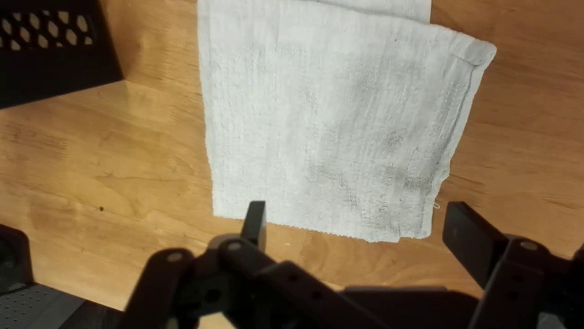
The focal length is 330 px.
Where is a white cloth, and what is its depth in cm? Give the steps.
Position in the image: (339, 85)
Edges: (205, 120), (466, 120)
Apparent size = 466 − 205 = 261 px
Real size ≈ 22.1 cm
Distance from the camera = focal length × real size / apparent size = 330 × 22.1 / 261 = 27.9 cm
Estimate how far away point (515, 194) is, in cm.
28.7
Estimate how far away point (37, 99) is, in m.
0.224
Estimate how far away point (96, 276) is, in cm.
41.8
